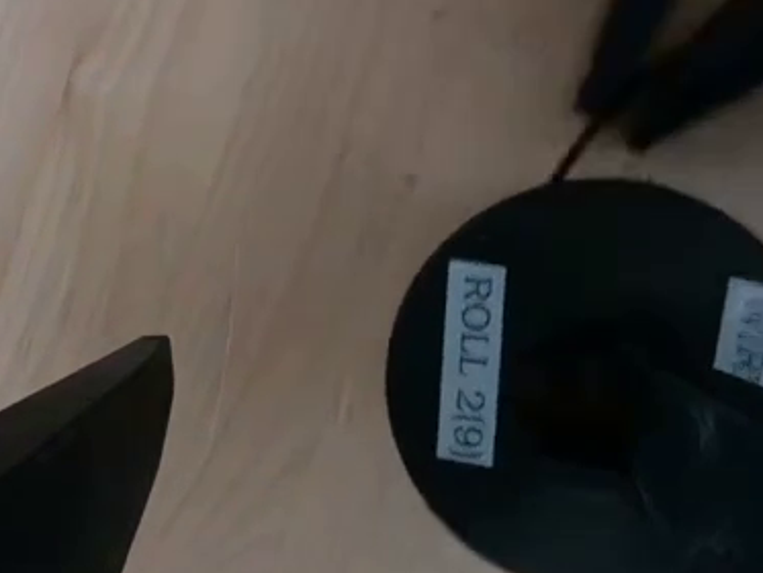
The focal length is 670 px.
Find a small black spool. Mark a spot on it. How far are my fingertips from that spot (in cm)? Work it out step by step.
Where the fingertips would meet: at (388, 369), depth ≈ 11.0 cm
Small black spool: at (620, 256), depth ≈ 10.7 cm
Ahead = object depth − fingertip depth = 10.7 − 11.0 = -0.3 cm
Right of the fingertips ≈ 3.8 cm
Down from the fingertips ≈ -1.8 cm
Straight-line distance = √(ahead² + right² + down²) = √((-0.3)² + 3.8² + (-1.8)²) = 4.2 cm
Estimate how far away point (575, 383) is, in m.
0.106
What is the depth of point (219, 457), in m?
0.152
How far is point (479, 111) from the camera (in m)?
0.140
